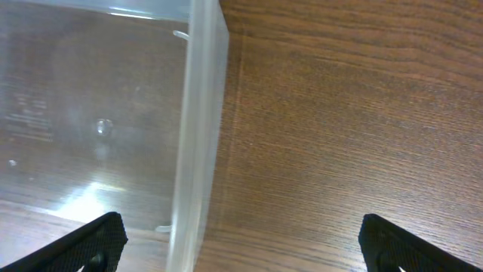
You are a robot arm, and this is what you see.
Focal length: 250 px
What is the remaining forward travel for the fingers to reach the container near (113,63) in centimeters? Leave out the unit.
Answer:
11.1
Gripper needs to go left or right to reach the container?
Answer:
left
Work out whether, in its camera frame, the gripper shifts up or down to point straight at the container.
Answer:
up
